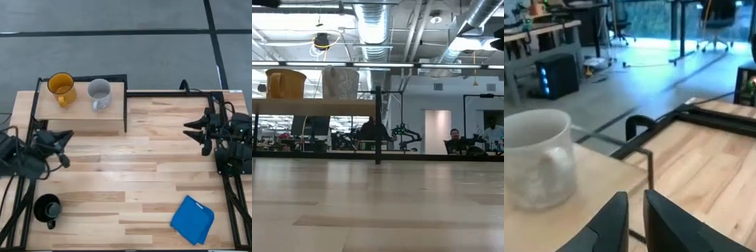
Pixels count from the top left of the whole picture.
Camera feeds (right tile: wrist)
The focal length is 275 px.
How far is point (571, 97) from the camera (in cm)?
374.2
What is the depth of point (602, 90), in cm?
385.3
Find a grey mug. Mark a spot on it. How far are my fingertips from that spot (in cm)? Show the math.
Where the fingertips would meet: at (633, 203), depth ≈ 11.0 cm
Grey mug: at (529, 156), depth ≈ 29.0 cm
Forward = object depth − fingertip depth = 29.0 − 11.0 = 18.0 cm
Right of the fingertips ≈ -9.3 cm
Down from the fingertips ≈ -1.8 cm
Total distance = √(forward² + right² + down²) = √(18.0² + (-9.3)² + (-1.8)²) = 20.3 cm
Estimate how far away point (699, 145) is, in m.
0.72
